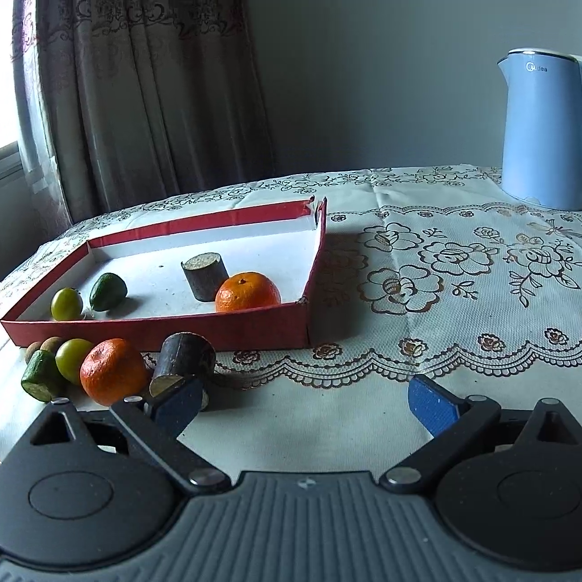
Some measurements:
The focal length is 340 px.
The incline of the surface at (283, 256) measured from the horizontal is 2°.
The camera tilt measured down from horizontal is 32°.
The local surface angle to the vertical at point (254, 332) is 5°.
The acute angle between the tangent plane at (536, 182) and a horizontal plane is 81°.
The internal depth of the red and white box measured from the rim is 0.032 metres.
